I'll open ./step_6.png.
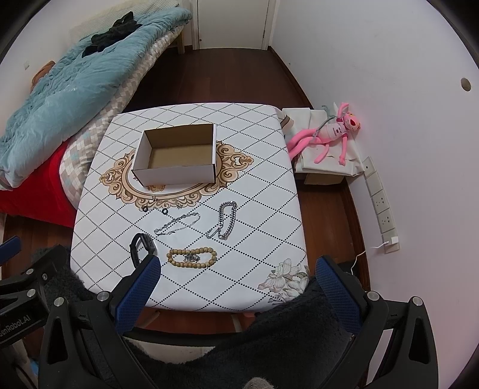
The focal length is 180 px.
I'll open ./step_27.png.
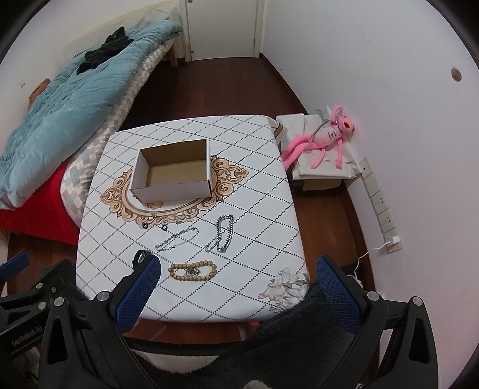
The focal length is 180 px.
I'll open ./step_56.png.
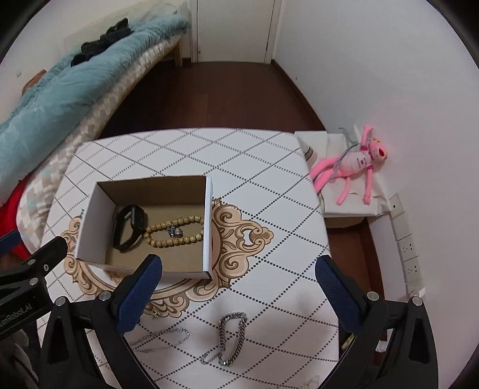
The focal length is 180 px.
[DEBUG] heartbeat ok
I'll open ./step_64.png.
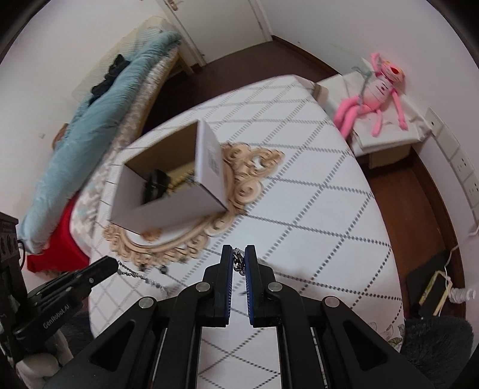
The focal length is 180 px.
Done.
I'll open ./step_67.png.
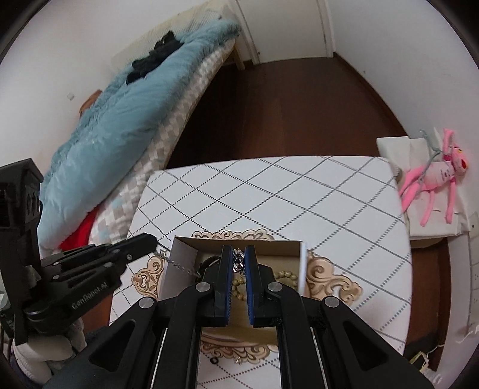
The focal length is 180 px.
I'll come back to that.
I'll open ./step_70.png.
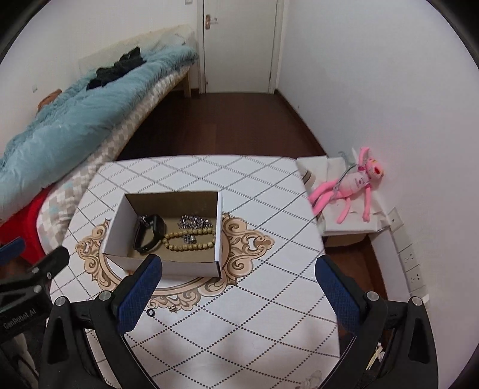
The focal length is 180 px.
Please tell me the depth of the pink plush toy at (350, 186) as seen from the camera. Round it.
26 inches
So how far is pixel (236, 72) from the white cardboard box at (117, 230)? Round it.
85 inches
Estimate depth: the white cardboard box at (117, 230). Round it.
10 inches
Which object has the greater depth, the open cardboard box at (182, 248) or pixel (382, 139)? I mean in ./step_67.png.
Pixel (382, 139)
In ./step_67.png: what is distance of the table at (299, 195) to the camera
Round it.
11 inches
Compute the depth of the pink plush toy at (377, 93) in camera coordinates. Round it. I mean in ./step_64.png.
17 inches
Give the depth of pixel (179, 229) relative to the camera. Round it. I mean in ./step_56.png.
10 inches
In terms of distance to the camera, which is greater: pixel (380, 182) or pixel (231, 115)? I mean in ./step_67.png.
Pixel (231, 115)
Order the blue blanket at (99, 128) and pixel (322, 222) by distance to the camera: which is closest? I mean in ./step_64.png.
Pixel (322, 222)
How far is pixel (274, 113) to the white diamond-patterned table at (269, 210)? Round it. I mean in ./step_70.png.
60 inches
